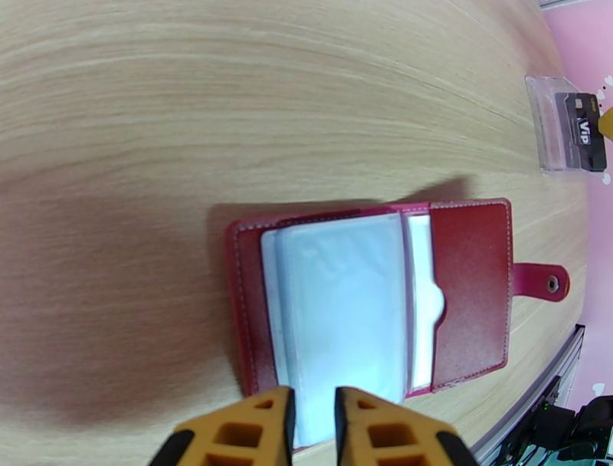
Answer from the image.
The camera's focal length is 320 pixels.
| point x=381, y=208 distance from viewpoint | 5.4 inches |
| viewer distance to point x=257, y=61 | 4.4 inches |
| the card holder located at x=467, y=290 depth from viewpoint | 6.0 inches |
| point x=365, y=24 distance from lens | 5.5 inches |
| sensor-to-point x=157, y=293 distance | 3.9 inches |
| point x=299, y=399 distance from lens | 4.6 inches |
